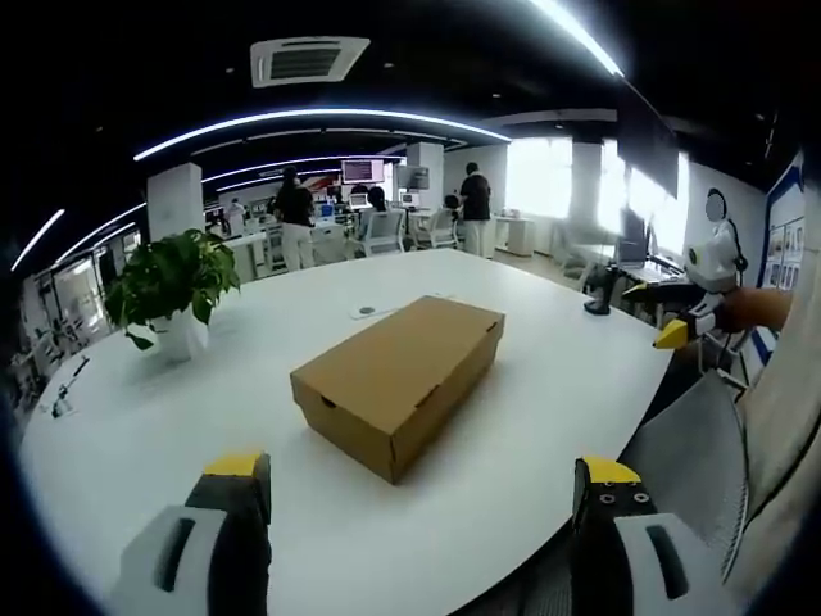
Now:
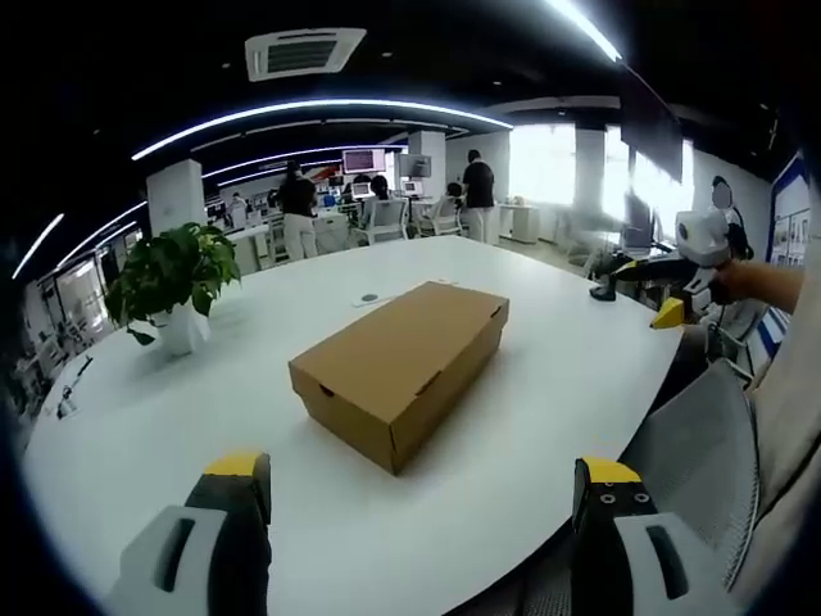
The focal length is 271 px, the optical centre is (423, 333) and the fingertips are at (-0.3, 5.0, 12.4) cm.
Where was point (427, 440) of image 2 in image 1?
[425, 450]
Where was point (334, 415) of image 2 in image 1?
[333, 425]
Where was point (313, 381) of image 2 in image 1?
[314, 393]
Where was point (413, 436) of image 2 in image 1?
[412, 446]
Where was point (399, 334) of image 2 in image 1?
[398, 348]
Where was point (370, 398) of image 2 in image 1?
[370, 410]
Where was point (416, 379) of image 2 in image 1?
[415, 392]
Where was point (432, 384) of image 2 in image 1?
[431, 397]
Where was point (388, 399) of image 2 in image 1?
[389, 411]
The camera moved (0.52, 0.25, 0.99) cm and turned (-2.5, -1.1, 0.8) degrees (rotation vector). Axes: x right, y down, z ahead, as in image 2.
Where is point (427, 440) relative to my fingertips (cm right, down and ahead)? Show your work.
Same point in image 1: (425, 450)
Lens distortion: small
Corrected for the turn = (425, 450) rotated by (2.5, 1.1, -0.8) degrees = (432, 436)
Disparity in x = 432 - 427 = 5 px, too small to triangulate
Depth ≈ 29.9 cm
Right of the camera ≈ 0.5 cm
Down from the camera ≈ 12.5 cm
From the fingertips = (right, down, depth) - fingertips = (0.5, 12.5, 29.9) - (-0.3, 5.0, 12.4) = (0.8, 7.5, 17.5) cm
Would closing now pinch that exact spot? no
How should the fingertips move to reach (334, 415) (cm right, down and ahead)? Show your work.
Same point in image 1: (333, 425)
Lens distortion: small
Corrected for the turn = (333, 425) rotated by (2.5, 1.1, -0.8) degrees = (341, 413)
Disparity in x = 341 - 334 = 7 px, too small to triangulate
Depth ≈ 26.7 cm
Right of the camera ≈ -9.5 cm
Down from the camera ≈ 8.6 cm
From the fingertips = (right, down, depth) - fingertips = (-9.5, 8.6, 26.7) - (-0.3, 5.0, 12.4) = (-9.2, 3.6, 14.3) cm
Would closing now pinch that exact spot? no
